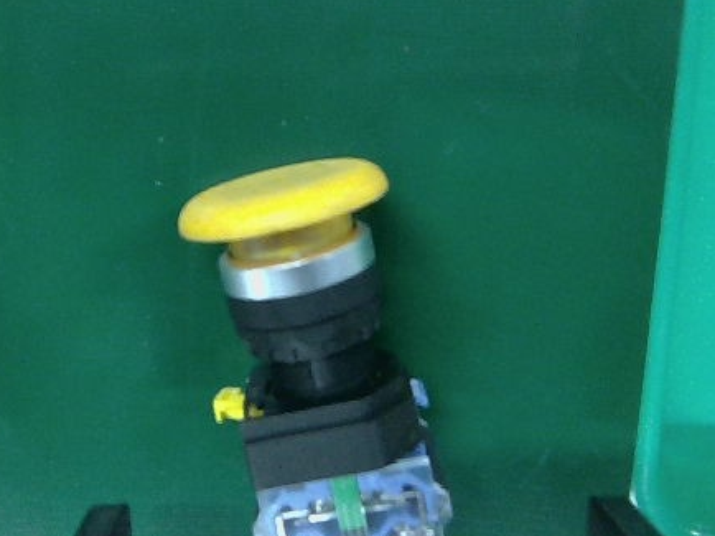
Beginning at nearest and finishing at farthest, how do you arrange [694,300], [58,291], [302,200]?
1. [302,200]
2. [58,291]
3. [694,300]

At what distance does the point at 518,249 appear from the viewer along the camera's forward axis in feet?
0.52

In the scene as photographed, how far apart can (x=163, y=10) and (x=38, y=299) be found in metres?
0.06

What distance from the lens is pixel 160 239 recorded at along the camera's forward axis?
6.08 inches

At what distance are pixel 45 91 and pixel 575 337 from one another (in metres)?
0.12

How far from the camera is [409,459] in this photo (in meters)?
0.14

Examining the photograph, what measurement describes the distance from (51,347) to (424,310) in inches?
3.09

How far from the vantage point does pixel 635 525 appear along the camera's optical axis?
137 mm

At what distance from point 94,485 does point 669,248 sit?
157 millimetres

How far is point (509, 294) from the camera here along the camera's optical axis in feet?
0.53

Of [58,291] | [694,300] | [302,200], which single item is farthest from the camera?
[694,300]

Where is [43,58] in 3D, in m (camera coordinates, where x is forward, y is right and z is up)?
(0.145, -0.061, 0.041)

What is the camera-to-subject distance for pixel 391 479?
145 millimetres

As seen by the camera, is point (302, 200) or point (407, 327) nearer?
point (302, 200)

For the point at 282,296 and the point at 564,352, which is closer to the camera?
the point at 282,296

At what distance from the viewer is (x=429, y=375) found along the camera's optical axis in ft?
0.54

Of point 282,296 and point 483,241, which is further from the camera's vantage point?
point 483,241

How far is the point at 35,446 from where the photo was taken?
16.2cm

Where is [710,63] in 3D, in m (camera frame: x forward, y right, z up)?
(0.219, 0.098, 0.057)

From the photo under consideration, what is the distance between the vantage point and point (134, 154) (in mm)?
150

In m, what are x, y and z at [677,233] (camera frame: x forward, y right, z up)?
(0.225, 0.091, 0.010)

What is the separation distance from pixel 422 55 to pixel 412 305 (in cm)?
5.1

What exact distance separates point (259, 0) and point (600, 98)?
0.228 feet
